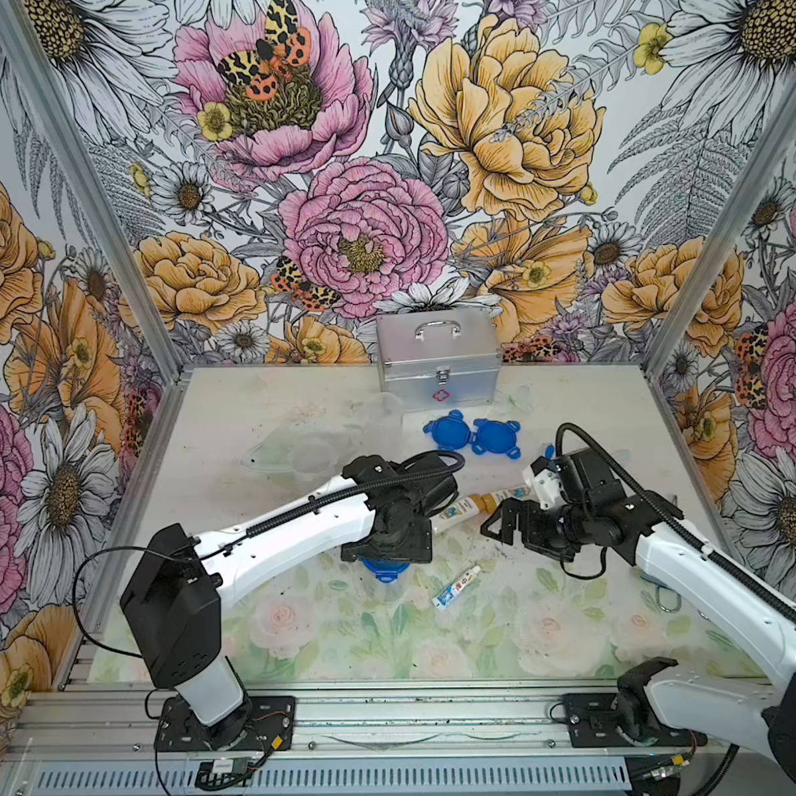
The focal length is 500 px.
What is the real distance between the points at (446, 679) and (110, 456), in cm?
76.4
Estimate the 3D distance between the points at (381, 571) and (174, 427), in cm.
63.3
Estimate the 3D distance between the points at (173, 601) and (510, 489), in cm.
68.2
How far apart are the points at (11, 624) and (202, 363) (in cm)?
69.1
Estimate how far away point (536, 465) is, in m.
0.802
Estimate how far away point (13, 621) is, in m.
0.747
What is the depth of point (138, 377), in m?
1.118
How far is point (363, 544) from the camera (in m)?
0.715
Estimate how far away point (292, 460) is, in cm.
90.8
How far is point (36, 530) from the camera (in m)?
0.795
